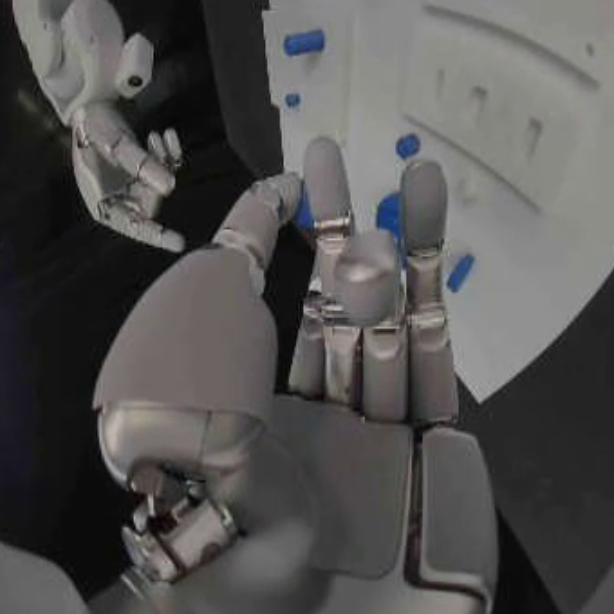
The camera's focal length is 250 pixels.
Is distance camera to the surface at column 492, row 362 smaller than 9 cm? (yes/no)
No
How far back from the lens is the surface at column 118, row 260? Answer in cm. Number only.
80.1
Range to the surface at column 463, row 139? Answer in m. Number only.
0.123
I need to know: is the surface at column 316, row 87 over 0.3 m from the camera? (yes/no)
No
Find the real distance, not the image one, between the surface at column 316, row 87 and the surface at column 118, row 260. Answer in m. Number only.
0.980
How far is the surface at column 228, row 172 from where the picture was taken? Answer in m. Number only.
0.982
